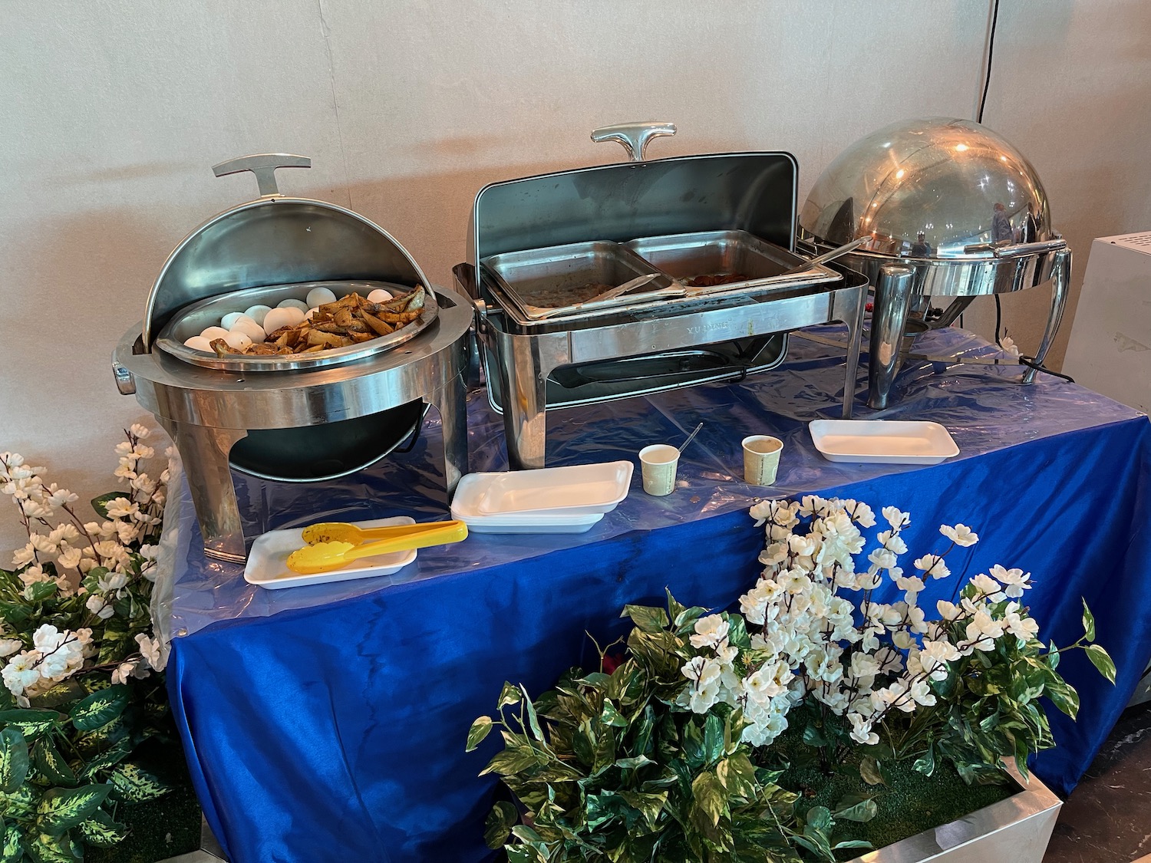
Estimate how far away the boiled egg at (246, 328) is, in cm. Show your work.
Endpoints: (233, 322), (265, 337)
Physical span ≈ 5.3 cm
Apparent span = sqrt((265 - 233)^2 + (337 - 322)^2) = 35 px
Focal length ≈ 760 px
Depth = focal length * physical span / apparent span = 760 * 5.3 / 35 = 115.1 cm
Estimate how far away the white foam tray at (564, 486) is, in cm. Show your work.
Endpoints: (483, 498), (630, 483)
Physical span ≈ 23.7 cm
Apparent span = sqrt((630 - 483)^2 + (498 - 483)^2) = 148 px
Depth = focal length * physical span / apparent span = 760 * 23.7 / 148 = 121.7 cm
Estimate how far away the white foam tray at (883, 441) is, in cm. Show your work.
Endpoints: (812, 440), (955, 443)
Physical span ≈ 25.1 cm
Apparent span = sqrt((955 - 812)^2 + (443 - 440)^2) = 143 px
Depth = focal length * physical span / apparent span = 760 * 25.1 / 143 = 133.4 cm
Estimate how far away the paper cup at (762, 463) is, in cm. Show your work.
Endpoints: (762, 434), (762, 485)
Physical span ≈ 8.3 cm
Apparent span = 485 - 434 = 51 px
Depth = focal length * physical span / apparent span = 760 * 8.3 / 51 = 123.7 cm
